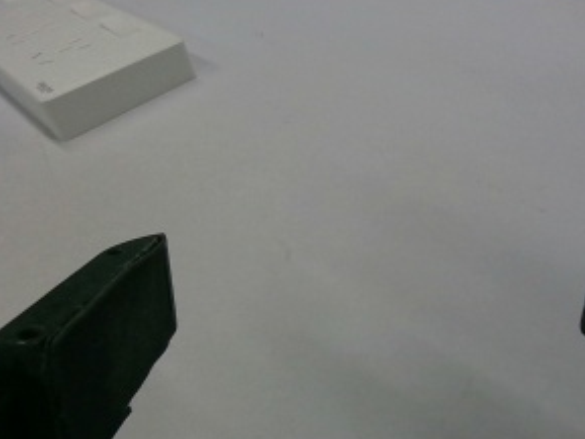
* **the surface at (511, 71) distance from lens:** 240 mm
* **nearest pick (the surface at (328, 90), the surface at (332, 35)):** The surface at (328, 90)
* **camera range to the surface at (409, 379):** 128 mm
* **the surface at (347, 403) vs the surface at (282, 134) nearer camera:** The surface at (347, 403)
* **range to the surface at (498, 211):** 168 mm
